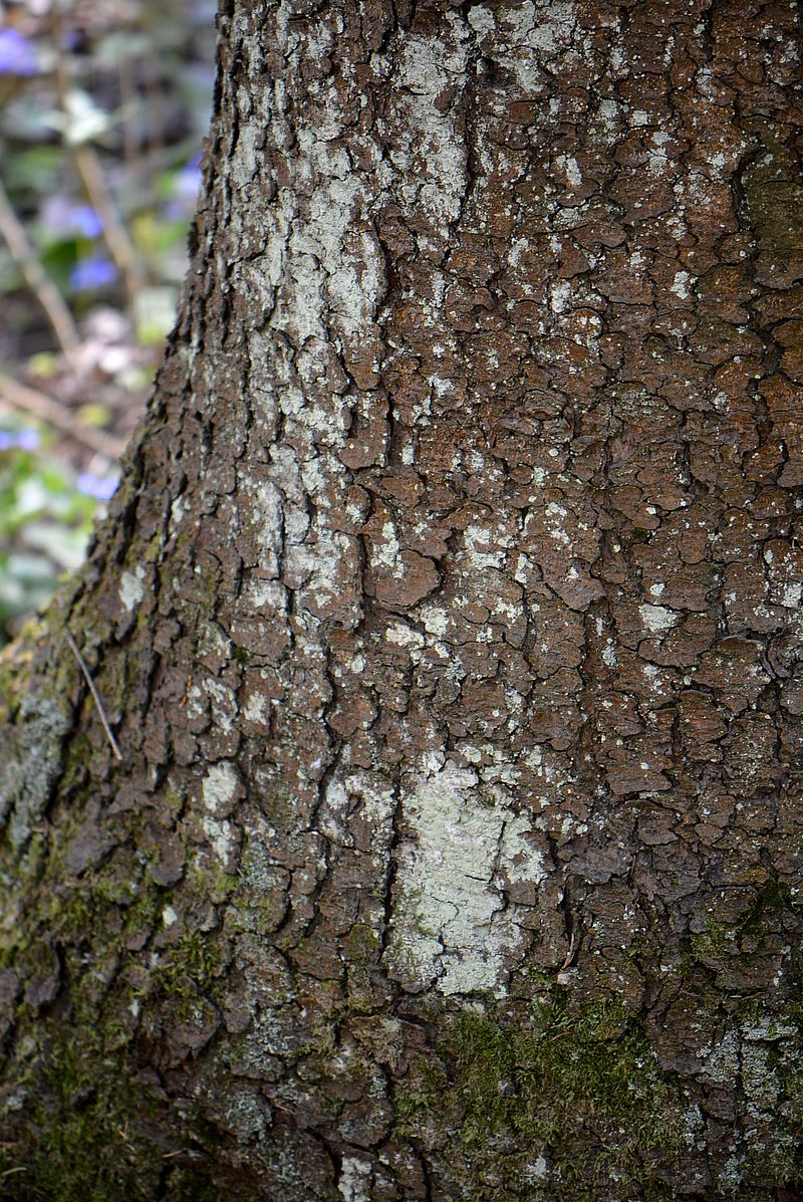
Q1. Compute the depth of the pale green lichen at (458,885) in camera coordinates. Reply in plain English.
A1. It's 750 millimeters away.

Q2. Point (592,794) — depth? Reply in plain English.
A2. About 737 millimeters.

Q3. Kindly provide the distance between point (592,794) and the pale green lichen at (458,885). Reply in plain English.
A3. approx 80 millimeters

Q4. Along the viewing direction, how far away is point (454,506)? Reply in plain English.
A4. 734 millimeters from the camera.

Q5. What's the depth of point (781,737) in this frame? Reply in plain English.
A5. Maybe 727 millimeters.

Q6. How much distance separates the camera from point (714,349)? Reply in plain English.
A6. Roughly 709 millimeters from the viewpoint.

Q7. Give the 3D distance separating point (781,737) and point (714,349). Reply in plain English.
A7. I'd say 186 millimeters.

